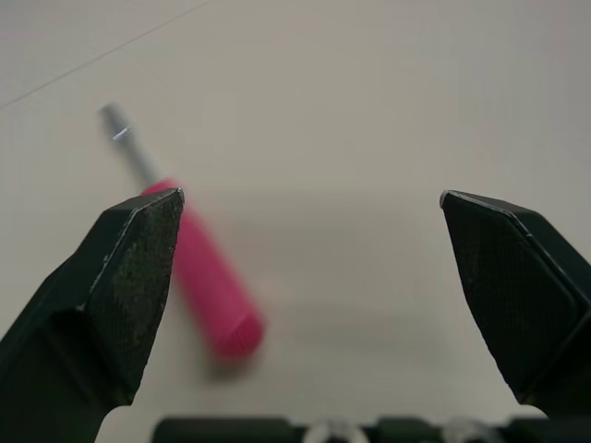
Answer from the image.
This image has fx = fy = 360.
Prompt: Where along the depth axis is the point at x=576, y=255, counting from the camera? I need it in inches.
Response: 2.4

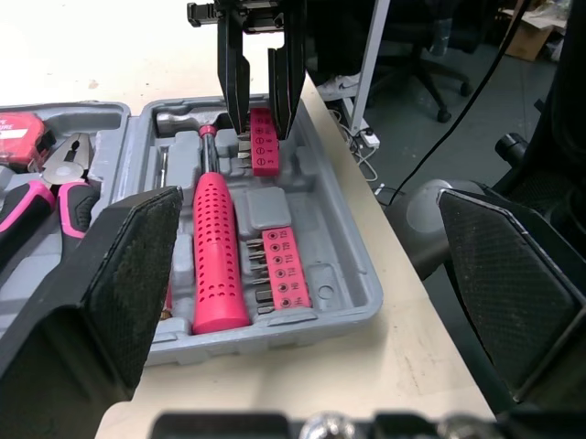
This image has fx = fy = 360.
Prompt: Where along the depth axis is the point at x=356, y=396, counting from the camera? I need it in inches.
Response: 6.0

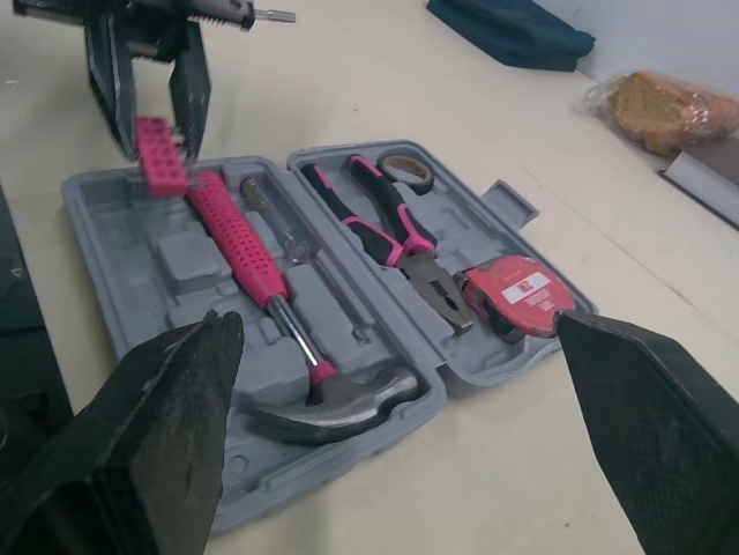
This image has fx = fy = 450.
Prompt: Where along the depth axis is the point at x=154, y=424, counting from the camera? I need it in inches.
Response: 2.3

